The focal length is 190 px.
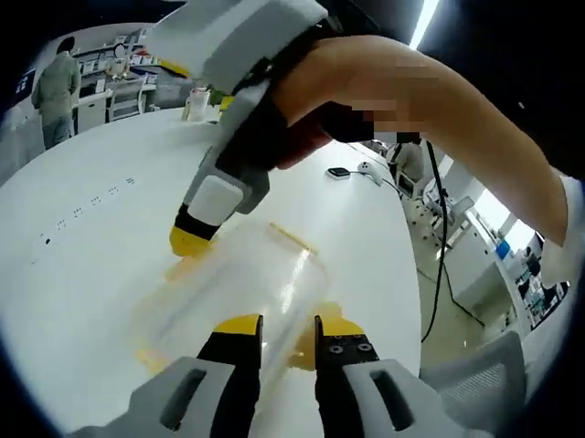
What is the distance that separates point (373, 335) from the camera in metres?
0.22

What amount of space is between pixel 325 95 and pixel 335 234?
328 millimetres

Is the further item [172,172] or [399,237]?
[399,237]

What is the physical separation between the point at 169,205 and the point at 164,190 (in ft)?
0.15

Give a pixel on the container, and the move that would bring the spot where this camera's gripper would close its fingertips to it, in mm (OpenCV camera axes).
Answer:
[239, 290], offset (-56, 27, 91)

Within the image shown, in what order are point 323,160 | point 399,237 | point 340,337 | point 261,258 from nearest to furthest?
point 340,337, point 261,258, point 399,237, point 323,160

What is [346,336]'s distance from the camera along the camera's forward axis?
0.280ft

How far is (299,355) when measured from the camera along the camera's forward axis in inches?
6.96

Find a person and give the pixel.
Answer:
(55, 87)

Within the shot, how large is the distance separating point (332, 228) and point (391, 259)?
14.9 cm

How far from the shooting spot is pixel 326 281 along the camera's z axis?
0.886 feet

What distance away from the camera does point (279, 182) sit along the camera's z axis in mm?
443

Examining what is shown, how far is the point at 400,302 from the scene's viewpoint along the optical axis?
0.922 feet

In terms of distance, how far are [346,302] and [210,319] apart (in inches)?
7.18

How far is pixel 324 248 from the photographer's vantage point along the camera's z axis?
1.057 ft

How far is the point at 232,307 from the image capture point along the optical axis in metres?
0.20

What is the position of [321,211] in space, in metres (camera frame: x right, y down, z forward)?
(0.067, -0.031, 0.407)

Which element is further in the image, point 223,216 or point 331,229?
point 331,229

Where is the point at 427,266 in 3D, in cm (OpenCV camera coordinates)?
(167.9, 50.2, 188.2)

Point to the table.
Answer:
(82, 228)
